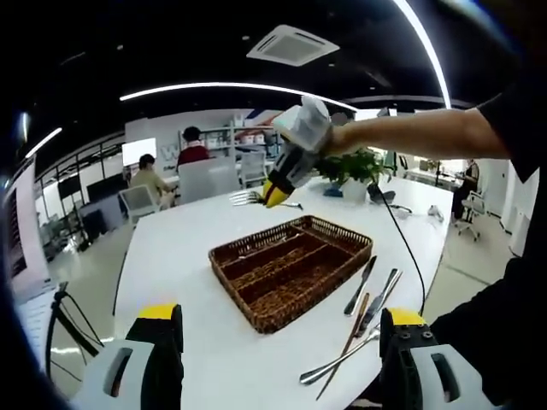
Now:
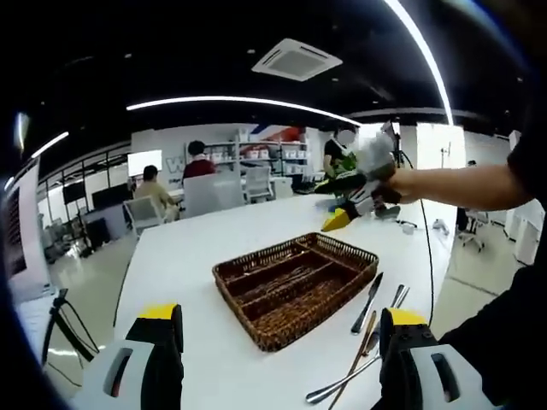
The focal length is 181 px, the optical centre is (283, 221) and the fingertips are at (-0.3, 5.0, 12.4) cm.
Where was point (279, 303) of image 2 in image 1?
[275, 285]
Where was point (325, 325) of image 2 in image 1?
[319, 306]
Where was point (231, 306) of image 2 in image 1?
[227, 289]
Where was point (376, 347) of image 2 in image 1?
[369, 329]
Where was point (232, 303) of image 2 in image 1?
[229, 287]
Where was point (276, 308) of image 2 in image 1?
[272, 290]
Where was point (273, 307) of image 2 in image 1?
[269, 290]
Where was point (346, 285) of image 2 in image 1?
[340, 268]
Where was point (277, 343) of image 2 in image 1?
[273, 325]
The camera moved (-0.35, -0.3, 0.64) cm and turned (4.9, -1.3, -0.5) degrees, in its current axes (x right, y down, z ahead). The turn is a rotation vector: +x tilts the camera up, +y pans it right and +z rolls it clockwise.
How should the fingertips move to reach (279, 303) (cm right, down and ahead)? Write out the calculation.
Same point in image 1: (275, 285)
Lens distortion: small
Corrected for the turn = (275, 285) rotated by (-4.9, 1.3, 0.5) degrees = (278, 303)
Shift in x = 278 - 279 = -1 px, too small to triangulate
Depth by eye ~ 34.2 cm
Right of the camera ~ -0.8 cm
Down from the camera ~ 16.7 cm
From the fingertips = (right, down, depth) - fingertips = (-0.8, 16.7, 34.2) - (-0.3, 5.0, 12.4) = (-0.5, 11.7, 21.8) cm
Between the fingers? no
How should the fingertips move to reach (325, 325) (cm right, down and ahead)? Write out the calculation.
Same point in image 1: (319, 306)
Lens distortion: too large to triangulate
Depth by eye ~ 29.0 cm
Right of the camera ~ 7.7 cm
Down from the camera ~ 19.2 cm
From the fingertips = (right, down, depth) - fingertips = (7.7, 19.2, 29.0) - (-0.3, 5.0, 12.4) = (8.0, 14.2, 16.6) cm
Between the fingers? no
